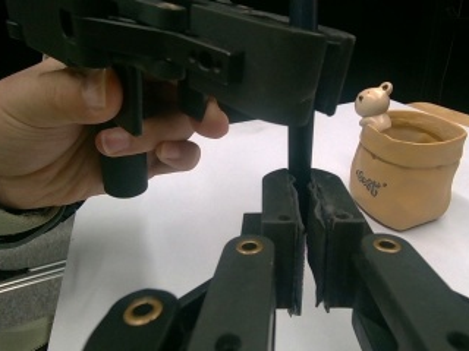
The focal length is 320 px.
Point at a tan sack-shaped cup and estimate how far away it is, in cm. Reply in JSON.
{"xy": [408, 155], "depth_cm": 22.3}
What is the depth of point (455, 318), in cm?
4.9
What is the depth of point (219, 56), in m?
0.08
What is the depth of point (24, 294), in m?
1.12
